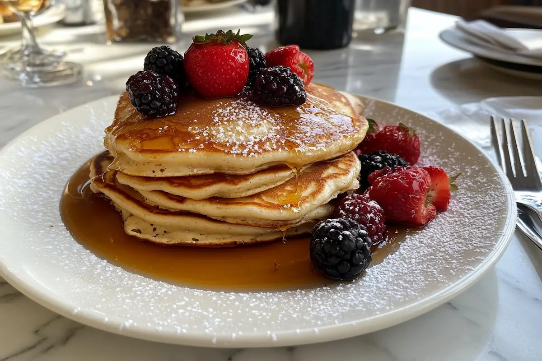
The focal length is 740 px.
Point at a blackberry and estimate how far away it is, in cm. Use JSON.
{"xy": [340, 248], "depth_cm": 31.1}
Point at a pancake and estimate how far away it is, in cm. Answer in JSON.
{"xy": [232, 136], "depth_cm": 34.9}
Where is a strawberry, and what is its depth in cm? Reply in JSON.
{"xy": [404, 196], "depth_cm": 35.3}
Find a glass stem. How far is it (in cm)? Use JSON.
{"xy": [29, 36], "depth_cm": 63.5}
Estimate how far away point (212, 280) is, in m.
0.317
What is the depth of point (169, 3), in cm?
65.9
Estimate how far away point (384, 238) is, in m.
0.345
